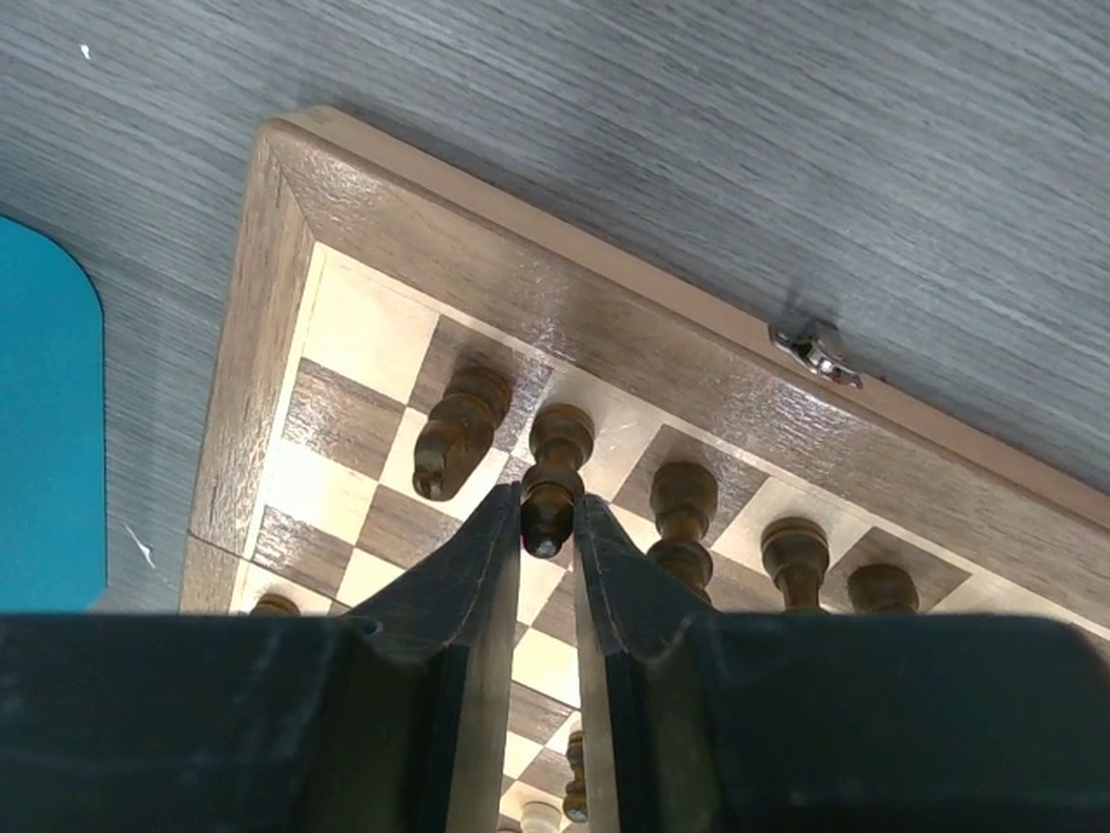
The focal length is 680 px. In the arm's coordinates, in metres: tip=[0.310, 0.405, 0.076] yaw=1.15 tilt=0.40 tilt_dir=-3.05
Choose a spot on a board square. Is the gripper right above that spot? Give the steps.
Board square: at (344, 420)
Spot straight below the gripper: (548, 487)
Gap right in the picture ≈ -0.063 m
Gap up in the picture ≈ -0.005 m, after correcting for the viewing angle (in raw pixels, the point is above the landing spot)
Picture right, in the arm's axes = (cos(yaw), sin(yaw)) = (cos(1.15), sin(1.15)) = (0.408, 0.913)
Picture up, in the arm's axes = (-sin(yaw), cos(yaw)) = (-0.913, 0.408)
Move = gap right × picture right + gap up × picture up = -0.063 × (0.408, 0.913) + (-0.005) × (-0.913, 0.408) = (-0.021, -0.060) m
New position = tip + move = (0.310, 0.405) + (-0.021, -0.060) = (0.289, 0.345) m
Distance to move = √((-0.021)² + (-0.060)²) = 0.064 m
Lined up (within 0.02 m)? 0.064 ≥ 0.02, so no
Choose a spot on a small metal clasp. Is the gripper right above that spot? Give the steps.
Small metal clasp: at (816, 347)
Spot straight below the gripper: (548, 487)
Gap right in the picture ≈ 0.057 m
Gap up in the picture ≈ 0.024 m
Picture right, in the arm's axes = (cos(yaw), sin(yaw)) = (cos(1.15), sin(1.15)) = (0.408, 0.913)
Picture up, in the arm's axes = (-sin(yaw), cos(yaw)) = (-0.913, 0.408)
Move = gap right × picture right + gap up × picture up = 0.057 × (0.408, 0.913) + 0.024 × (-0.913, 0.408) = (0.001, 0.062) m
New position = tip + move = (0.310, 0.405) + (0.001, 0.062) = (0.311, 0.467) m
Distance to move = √(0.001² + 0.062²) = 0.062 m
Lined up (within 0.02 m)? 0.062 ≥ 0.02, so no
